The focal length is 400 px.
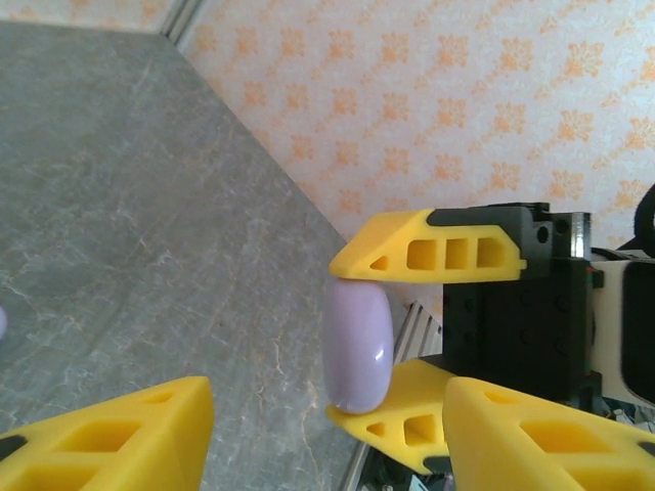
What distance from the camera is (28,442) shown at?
62mm

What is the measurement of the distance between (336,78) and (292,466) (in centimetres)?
61.4

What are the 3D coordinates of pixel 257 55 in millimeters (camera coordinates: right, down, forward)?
(-123, -360, 757)

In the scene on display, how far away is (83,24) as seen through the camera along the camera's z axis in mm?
619

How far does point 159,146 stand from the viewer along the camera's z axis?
22.48 inches

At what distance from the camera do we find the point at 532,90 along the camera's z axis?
2.024 feet

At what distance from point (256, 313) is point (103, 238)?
0.652 ft

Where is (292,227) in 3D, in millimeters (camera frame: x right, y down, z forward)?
(-51, -32, 679)

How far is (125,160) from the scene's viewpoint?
516 mm

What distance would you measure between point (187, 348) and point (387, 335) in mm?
350

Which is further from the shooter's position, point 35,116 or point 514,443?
point 35,116

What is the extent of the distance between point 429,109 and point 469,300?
0.565 metres

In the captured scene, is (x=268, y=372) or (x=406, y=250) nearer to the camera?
(x=406, y=250)

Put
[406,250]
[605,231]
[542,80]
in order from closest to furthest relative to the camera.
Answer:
[406,250] < [542,80] < [605,231]

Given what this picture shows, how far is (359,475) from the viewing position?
0.484m

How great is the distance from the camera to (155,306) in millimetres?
429

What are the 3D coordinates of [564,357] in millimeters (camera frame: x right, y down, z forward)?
(88, 41, 146)

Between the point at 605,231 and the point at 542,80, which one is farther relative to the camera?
the point at 605,231

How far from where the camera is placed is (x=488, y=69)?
2.055ft

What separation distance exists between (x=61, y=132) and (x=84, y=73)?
13.5cm

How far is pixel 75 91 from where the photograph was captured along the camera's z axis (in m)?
0.523

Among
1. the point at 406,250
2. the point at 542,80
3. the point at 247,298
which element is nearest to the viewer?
the point at 406,250

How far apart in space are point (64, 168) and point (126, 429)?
473 millimetres
